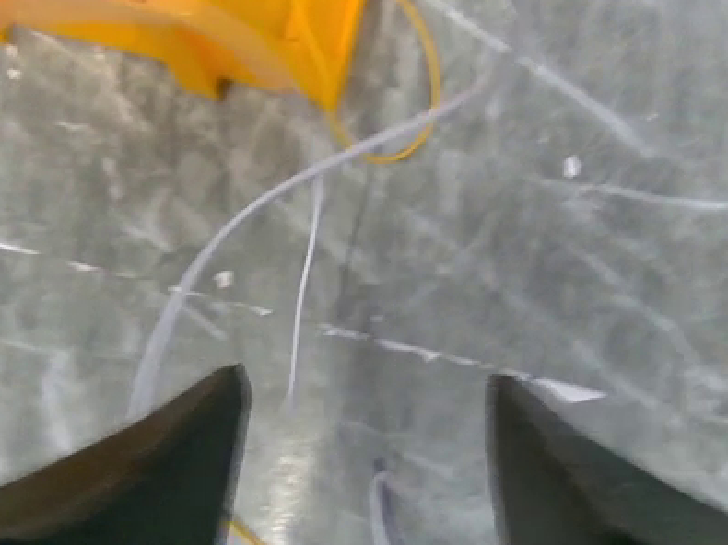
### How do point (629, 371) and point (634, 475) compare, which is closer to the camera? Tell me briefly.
That's point (634, 475).

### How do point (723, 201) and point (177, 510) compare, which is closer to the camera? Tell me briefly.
That's point (177, 510).

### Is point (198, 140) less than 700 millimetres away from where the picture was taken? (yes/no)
yes

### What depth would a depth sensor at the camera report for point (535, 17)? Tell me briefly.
292 millimetres.

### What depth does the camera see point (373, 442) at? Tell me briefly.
About 271 millimetres.

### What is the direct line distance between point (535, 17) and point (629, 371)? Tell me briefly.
Best guess: 146 millimetres.

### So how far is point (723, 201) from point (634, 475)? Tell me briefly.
About 222 millimetres, straight-line.

